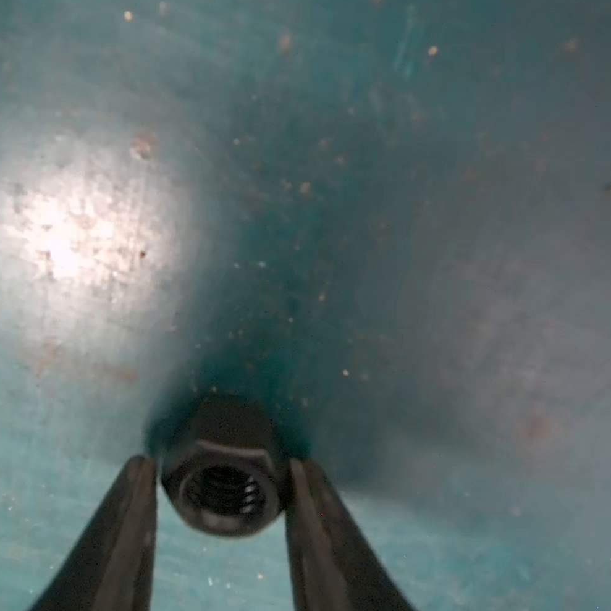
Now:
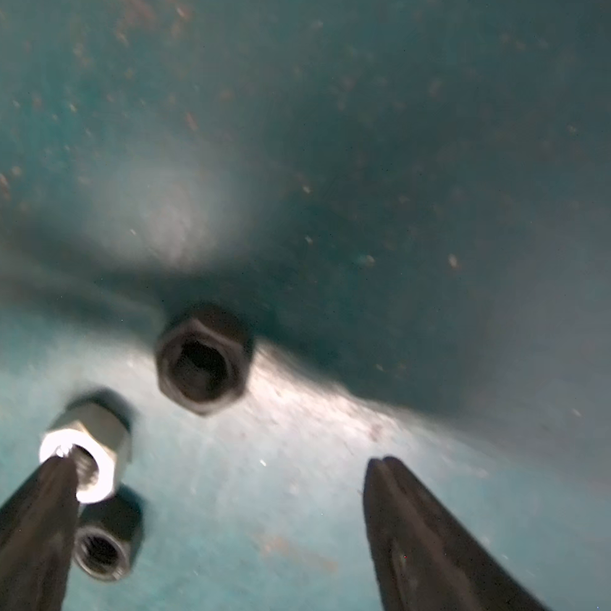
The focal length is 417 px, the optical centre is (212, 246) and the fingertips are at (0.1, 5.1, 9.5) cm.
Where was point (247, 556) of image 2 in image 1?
[15, 382]
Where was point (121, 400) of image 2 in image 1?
out of view
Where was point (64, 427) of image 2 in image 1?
out of view
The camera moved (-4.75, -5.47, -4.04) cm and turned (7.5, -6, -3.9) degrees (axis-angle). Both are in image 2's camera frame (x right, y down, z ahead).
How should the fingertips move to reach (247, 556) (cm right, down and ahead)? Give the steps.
In image 1: (15, 382)
Lens distortion: small
Corrected for the turn = (15, 382) rotated by (-7.5, 6, 3.9) degrees = (47, 425)
Disparity in x = 47 - 247 = -200 px
Pixels from centre = 47 - 212 = -165 px
Depth = (focal length * move right - pixels from centre * move ahead) / disparity = (417 * (-4.75) - (-165) * (-4.04)) / (-200) = (-1980.75 - 666.6) / (-200) = -2647.35 / (-200) = 13.2 cm
Right of the camera: about 1.1 cm
Down from the camera: about 9.2 cm
Offset = (right, down, depth) - fingertips = (1.1, 9.2, 13.2) - (0.1, 5.1, 9.5) = (1.0, 4.1, 3.7) cm
Between the fingers? no
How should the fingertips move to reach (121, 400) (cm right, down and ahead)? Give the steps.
In image 1: out of view, so can't triangulate
Estimated depth: about 12.9 cm
Right of the camera: about -2.8 cm
Down from the camera: about 4.5 cm
Offset = (right, down, depth) - fingertips = (-2.8, 4.5, 12.9) - (0.1, 5.1, 9.5) = (-2.9, -0.6, 3.4) cm
Between the fingers? no
